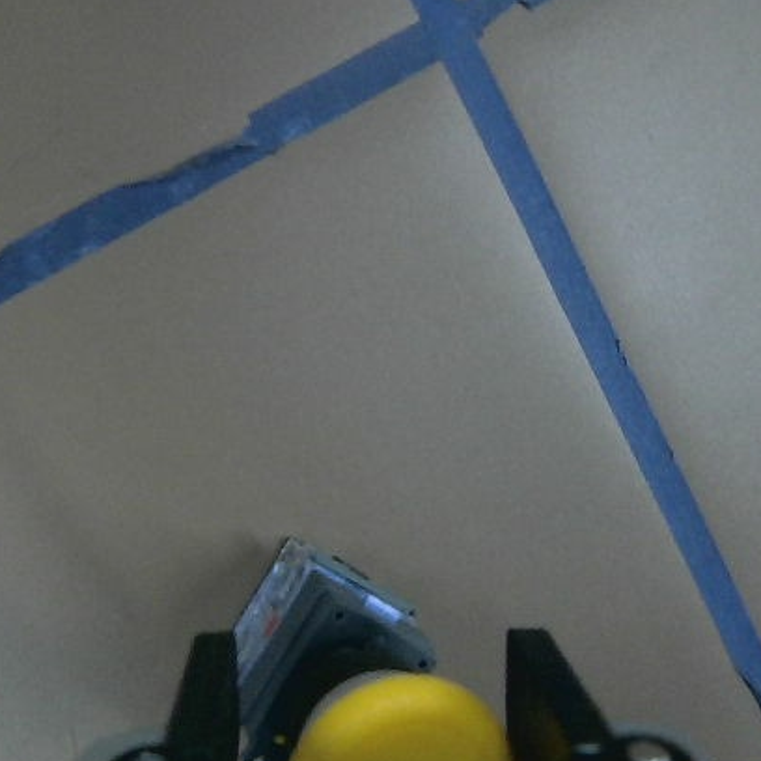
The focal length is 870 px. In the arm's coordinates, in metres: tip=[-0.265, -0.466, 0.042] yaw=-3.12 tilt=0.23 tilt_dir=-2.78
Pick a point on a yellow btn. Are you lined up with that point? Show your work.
Yellow btn: at (400, 752)
Going straight down, the gripper lands at: (369, 679)
Gap right in the picture ≈ -0.003 m
Gap up in the picture ≈ -0.002 m
Picture right, in the arm's axes = (cos(yaw), sin(yaw)) = (cos(-3.12), sin(-3.12)) = (-1.000, -0.022)
Picture up, in the arm's axes = (-sin(yaw), cos(yaw)) = (0.022, -1.000)
Move = gap right × picture right + gap up × picture up = -0.003 × (-1.000, -0.022) + (-0.002) × (0.022, -1.000) = (0.003, 0.002) m
Goal = tip + move = (-0.265, -0.466) + (0.003, 0.002) = (-0.262, -0.464) m
Distance to move = √(0.003² + 0.002²) = 0.004 m
Lined up (within 0.02 m)? 0.004 < 0.02, so yes
